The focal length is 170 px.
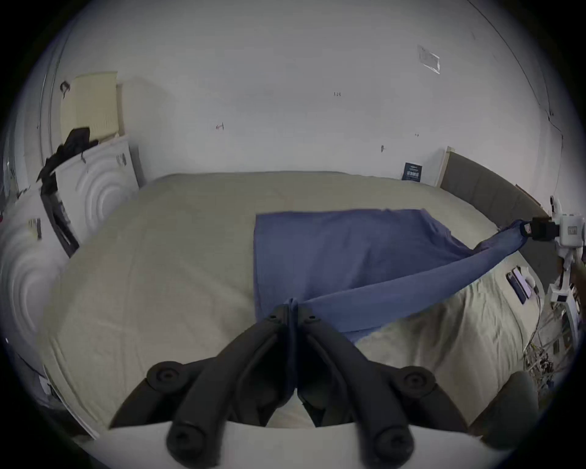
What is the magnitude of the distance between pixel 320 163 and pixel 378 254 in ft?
2.499

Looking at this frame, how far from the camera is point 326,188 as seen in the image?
0.697 meters

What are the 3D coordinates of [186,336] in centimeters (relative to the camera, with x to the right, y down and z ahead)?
(-16.4, 15.6, 20.4)

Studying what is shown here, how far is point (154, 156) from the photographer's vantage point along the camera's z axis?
0.798 m

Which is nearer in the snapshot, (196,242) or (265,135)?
(196,242)

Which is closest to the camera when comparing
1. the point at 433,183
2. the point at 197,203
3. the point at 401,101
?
the point at 197,203

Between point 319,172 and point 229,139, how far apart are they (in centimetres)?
53.7

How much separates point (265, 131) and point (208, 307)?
885 millimetres

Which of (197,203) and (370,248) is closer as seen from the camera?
(370,248)

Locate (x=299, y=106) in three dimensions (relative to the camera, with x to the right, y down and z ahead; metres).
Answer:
(0.032, -0.675, 0.750)

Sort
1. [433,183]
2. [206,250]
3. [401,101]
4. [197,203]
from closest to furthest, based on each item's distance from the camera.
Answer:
[206,250] < [197,203] < [401,101] < [433,183]

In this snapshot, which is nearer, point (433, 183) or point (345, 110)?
point (345, 110)

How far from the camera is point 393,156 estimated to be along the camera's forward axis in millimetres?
938

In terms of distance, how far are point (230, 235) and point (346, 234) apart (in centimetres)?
27.4

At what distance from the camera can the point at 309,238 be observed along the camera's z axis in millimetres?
371

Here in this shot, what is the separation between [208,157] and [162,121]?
403mm

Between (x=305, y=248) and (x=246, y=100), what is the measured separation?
33.67 inches

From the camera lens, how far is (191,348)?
19.0cm

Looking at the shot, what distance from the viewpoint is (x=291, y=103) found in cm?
73.8

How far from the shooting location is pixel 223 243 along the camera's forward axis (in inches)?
14.93

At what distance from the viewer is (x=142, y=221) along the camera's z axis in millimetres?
435

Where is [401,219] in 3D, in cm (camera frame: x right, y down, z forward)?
(33.6, -4.9, 47.3)

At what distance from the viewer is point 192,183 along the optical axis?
712mm
